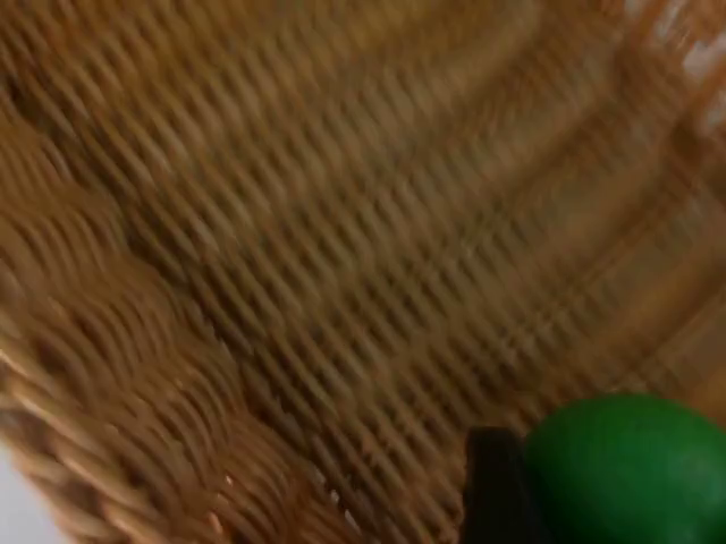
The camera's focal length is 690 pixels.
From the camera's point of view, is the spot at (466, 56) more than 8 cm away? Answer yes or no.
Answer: Yes.
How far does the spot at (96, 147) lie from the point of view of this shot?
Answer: 16.7 cm.
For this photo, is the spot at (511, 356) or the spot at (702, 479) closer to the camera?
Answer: The spot at (702, 479).
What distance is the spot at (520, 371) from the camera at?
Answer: 16.4 cm.
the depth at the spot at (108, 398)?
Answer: 12.7 cm.
